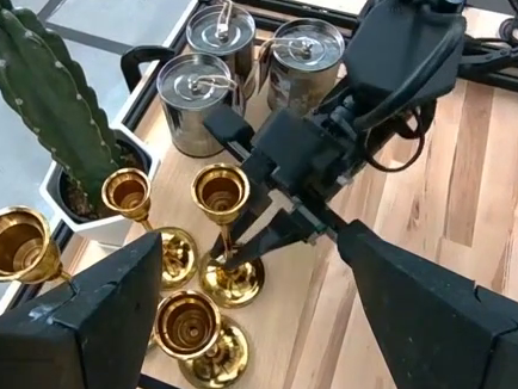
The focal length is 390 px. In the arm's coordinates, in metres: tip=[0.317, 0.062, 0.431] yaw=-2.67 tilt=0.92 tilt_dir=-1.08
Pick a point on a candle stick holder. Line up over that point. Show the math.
Candle stick holder: pixel (232, 288)
Spot straight below the gripper: (246, 382)
Gap right in the image: about -0.013 m
Gap up in the image: about 0.083 m
Image right, in the arm's axes = (cos(yaw), sin(yaw)) = (cos(-2.67), sin(-2.67)) = (-0.891, -0.454)
Image up, in the arm's axes = (-sin(yaw), cos(yaw)) = (0.454, -0.891)
Move = gap right * image right + gap up * image up = -0.013 * (-0.891, -0.454) + 0.083 * (0.454, -0.891) = (0.049, -0.068) m
Target = tip + move = (0.317, 0.062) + (0.049, -0.068) = (0.366, -0.006) m
Length of the move = sqrt(0.049^2 + (-0.068)^2) = 0.084 m
Lined up before moving (within 0.02 m)? 0.084 >= 0.02, so no
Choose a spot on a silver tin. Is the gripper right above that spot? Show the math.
Silver tin: pixel (309, 44)
Spot straight below the gripper: (246, 382)
Gap right in the image: about 0.075 m
Gap up in the image: about 0.314 m
Image right, in the arm's axes = (cos(yaw), sin(yaw)) = (cos(-2.67), sin(-2.67)) = (-0.891, -0.454)
Image up, in the arm's axes = (-sin(yaw), cos(yaw)) = (0.454, -0.891)
Move = gap right * image right + gap up * image up = 0.075 * (-0.891, -0.454) + 0.314 * (0.454, -0.891) = (0.076, -0.314) m
Target = tip + move = (0.317, 0.062) + (0.076, -0.314) = (0.393, -0.252) m
Length of the move = sqrt(0.076^2 + (-0.314)^2) = 0.323 m
Lined up (within 0.02 m)? 0.323 >= 0.02, so no
